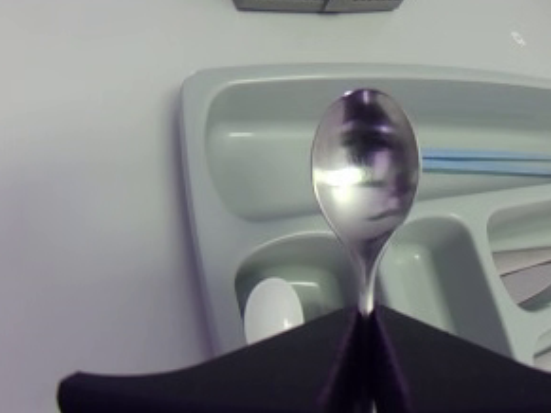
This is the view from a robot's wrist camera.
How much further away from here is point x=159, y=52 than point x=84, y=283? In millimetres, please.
~67 millimetres.

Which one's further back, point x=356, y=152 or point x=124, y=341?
Point x=124, y=341.

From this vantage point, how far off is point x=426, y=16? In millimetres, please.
~340 millimetres.

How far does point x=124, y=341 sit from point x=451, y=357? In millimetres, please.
~145 millimetres.

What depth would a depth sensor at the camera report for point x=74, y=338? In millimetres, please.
~163 millimetres.

